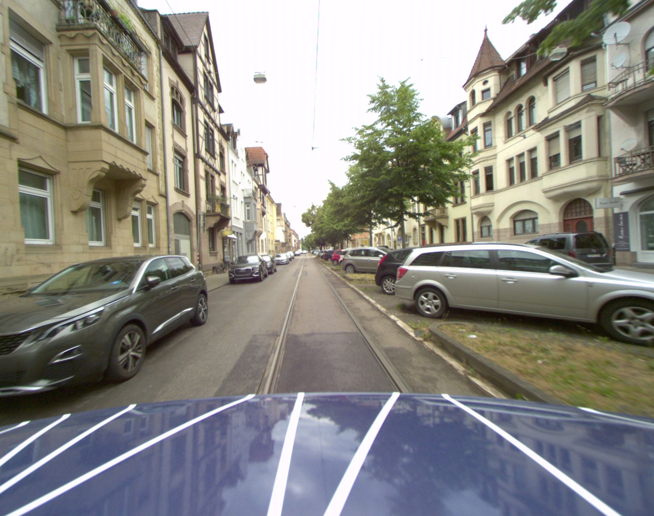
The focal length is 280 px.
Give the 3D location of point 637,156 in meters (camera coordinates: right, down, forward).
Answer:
(12.64, -4.18, 12.75)

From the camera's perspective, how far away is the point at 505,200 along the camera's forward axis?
72.9 feet

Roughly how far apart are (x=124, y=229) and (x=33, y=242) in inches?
124

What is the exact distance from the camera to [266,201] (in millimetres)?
48532

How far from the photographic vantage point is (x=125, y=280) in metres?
5.66

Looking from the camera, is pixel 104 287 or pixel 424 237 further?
pixel 424 237

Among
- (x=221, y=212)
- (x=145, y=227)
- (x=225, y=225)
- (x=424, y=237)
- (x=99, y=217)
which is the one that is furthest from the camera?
(x=424, y=237)

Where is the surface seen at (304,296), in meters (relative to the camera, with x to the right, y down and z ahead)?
(-0.88, 1.40, 10.24)

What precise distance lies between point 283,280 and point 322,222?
2604 centimetres

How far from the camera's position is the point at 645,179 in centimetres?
1329

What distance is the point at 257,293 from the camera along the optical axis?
11.3m

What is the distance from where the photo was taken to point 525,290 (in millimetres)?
4867

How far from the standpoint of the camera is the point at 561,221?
17.8 meters

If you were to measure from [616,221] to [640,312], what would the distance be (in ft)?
47.6

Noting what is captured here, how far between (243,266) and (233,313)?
24.3 feet

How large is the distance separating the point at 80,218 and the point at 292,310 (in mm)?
7140

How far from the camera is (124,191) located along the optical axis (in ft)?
30.9

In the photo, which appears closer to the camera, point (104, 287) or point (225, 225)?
point (104, 287)

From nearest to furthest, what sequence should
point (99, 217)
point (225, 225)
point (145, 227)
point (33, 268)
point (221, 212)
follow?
point (33, 268) < point (99, 217) < point (145, 227) < point (221, 212) < point (225, 225)

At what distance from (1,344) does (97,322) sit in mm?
770

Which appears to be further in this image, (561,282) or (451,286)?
(451,286)

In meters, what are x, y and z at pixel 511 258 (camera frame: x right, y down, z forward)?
(3.20, 0.01, 5.29)

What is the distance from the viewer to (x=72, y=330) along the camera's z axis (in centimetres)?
274
